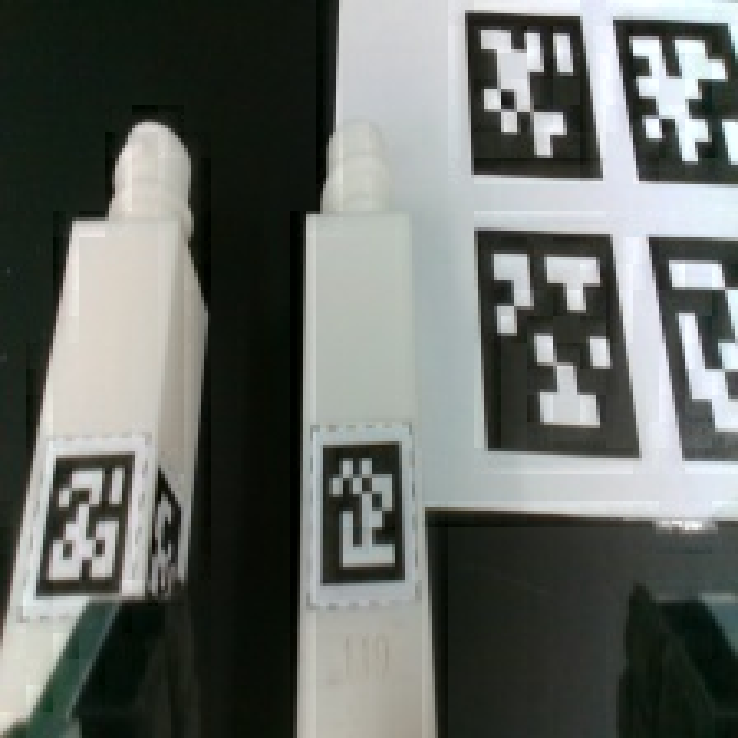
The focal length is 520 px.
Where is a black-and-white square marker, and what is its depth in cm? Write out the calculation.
Pixel: (528, 87)
Endpoints: (469, 95), (588, 95)
Size in the image = 588 − 469 = 119 px
Real size ≈ 4.6 cm
Depth = focal length × real size ÷ size in the image = 520 × 4.6 ÷ 119 = 20.1 cm
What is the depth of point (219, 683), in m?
0.142
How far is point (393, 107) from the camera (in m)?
0.200
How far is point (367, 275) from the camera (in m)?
0.143
